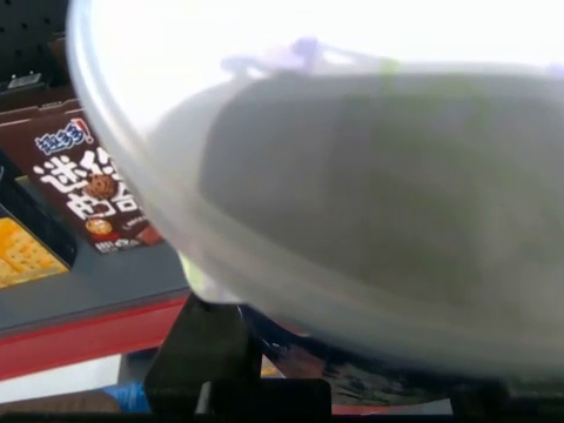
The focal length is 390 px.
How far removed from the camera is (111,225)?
34.6cm

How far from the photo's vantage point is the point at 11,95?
0.40m

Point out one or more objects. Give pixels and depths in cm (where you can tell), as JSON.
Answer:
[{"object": "pale-lidded round container", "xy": [409, 201]}, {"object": "brown box", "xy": [80, 176], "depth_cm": 30.5}]

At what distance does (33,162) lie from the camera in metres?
0.29

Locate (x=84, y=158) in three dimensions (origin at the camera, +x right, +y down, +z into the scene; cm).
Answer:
(-14.2, -3.9, 29.3)

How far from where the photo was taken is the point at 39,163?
0.966 ft

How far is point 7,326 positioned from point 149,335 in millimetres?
115

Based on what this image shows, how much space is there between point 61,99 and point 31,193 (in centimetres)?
10.8

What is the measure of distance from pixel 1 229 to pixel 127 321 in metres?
0.12

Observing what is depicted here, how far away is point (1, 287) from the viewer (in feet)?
1.21

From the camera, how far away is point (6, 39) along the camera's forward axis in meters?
0.43

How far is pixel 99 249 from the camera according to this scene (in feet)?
1.21

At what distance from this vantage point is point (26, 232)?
33.0cm

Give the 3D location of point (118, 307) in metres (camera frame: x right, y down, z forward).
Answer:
(-0.138, 0.081, 0.339)

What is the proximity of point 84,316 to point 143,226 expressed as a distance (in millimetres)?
90
